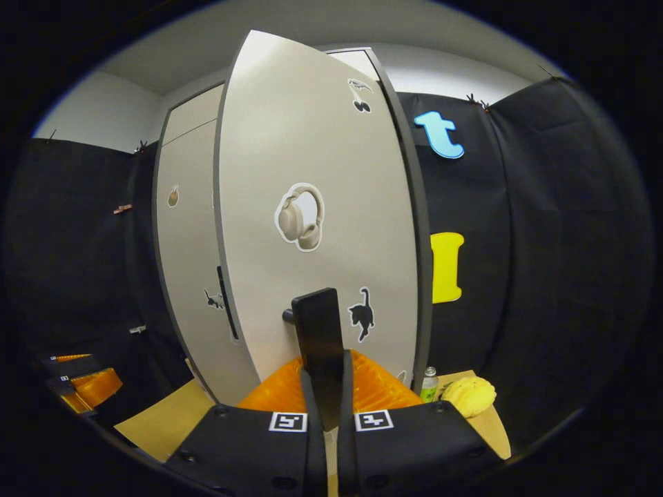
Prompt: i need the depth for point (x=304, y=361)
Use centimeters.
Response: 11.5 centimeters

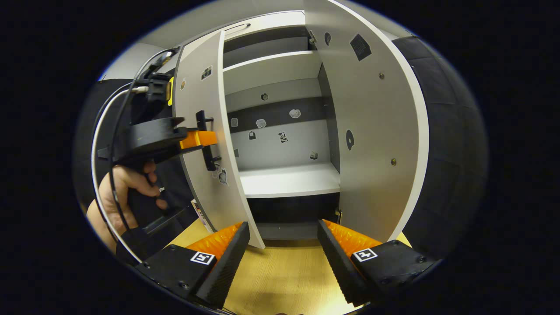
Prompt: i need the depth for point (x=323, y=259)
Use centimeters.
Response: 37.4 centimeters

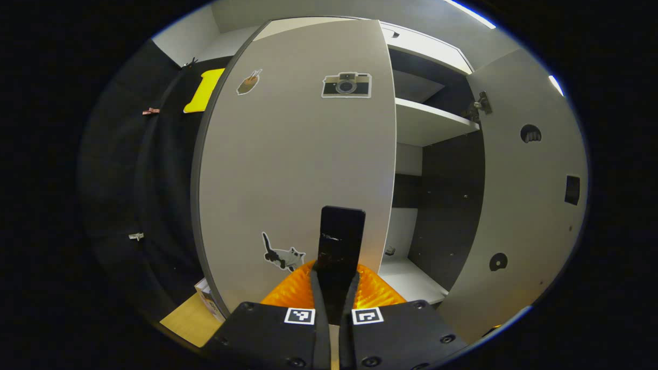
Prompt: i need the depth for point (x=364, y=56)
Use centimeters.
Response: 15.8 centimeters

